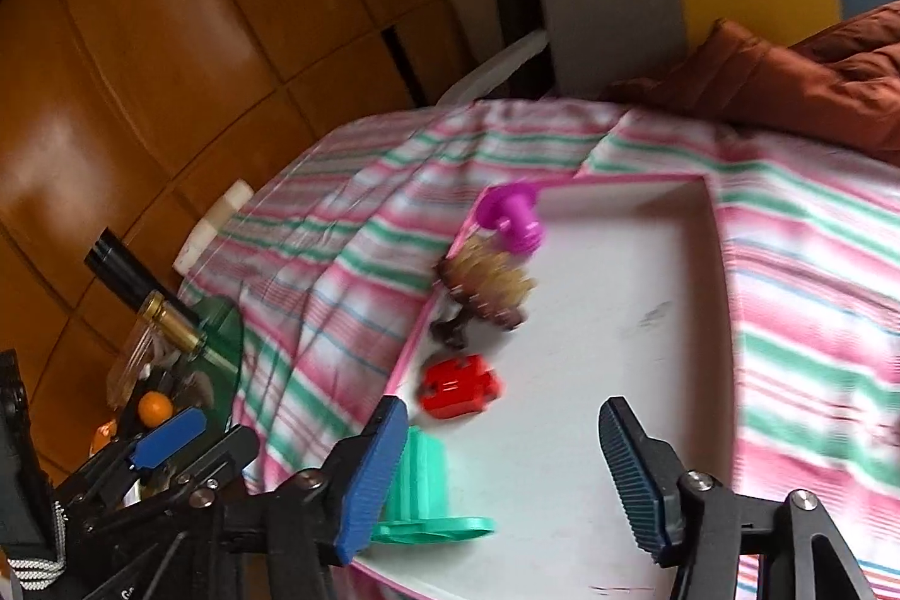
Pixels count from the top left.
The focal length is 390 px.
Taking the shallow tray at (x=714, y=265) as reference, the red toy block at (x=460, y=386) appears on the left side in the photo.
Considering only the image's vertical axis, the way the red toy block at (x=460, y=386) lies from the shallow tray at (x=714, y=265) is down.
